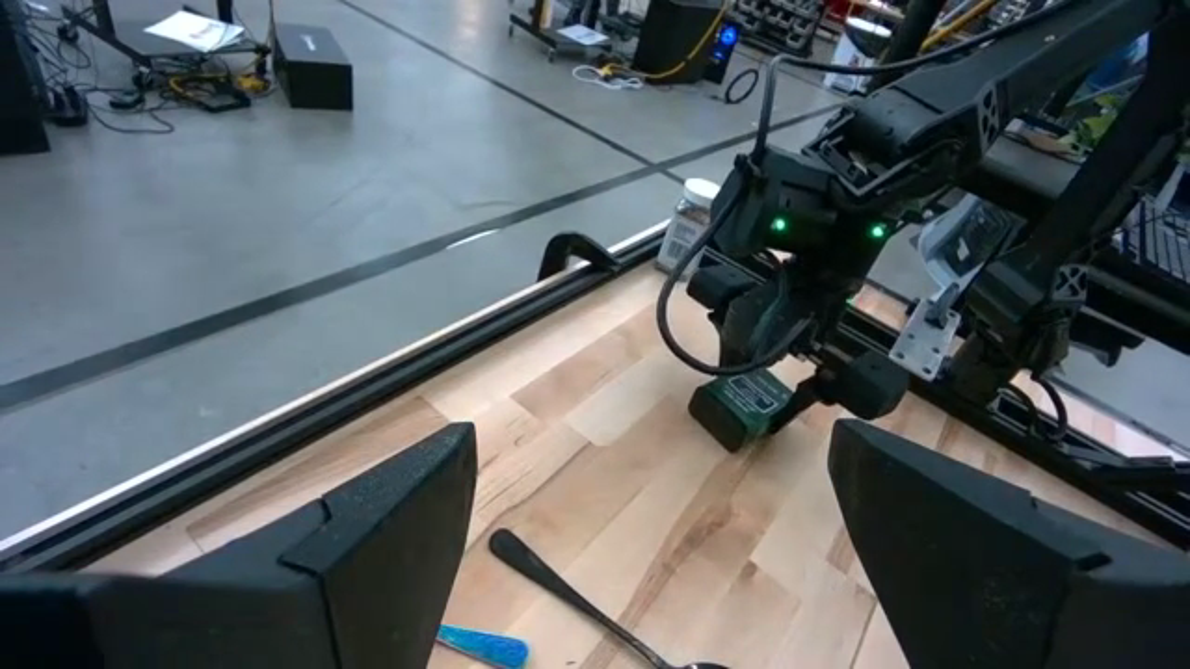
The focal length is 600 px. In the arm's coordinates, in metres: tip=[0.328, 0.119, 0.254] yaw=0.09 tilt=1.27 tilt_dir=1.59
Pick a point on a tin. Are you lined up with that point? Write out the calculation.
Tin: pixel (748, 407)
Going straight down, the gripper lands: below the image
Error right in the image: about 0.168 m
Error up in the image: about 0.284 m
Image right, in the arm's axes = (cos(yaw), sin(yaw)) = (cos(0.09), sin(0.09)) = (0.996, 0.090)
Image up, in the arm's axes = (-sin(yaw), cos(yaw)) = (-0.090, 0.996)
Move = error right * image right + error up * image up = 0.168 * (0.996, 0.090) + 0.284 * (-0.090, 0.996) = (0.142, 0.298) m
Goal = tip + move = (0.328, 0.119) + (0.142, 0.298) = (0.470, 0.417) m
Length of the move = sqrt(0.142^2 + 0.298^2) = 0.330 m
Lined up (within 0.02 m)? 0.330 >= 0.02, so no
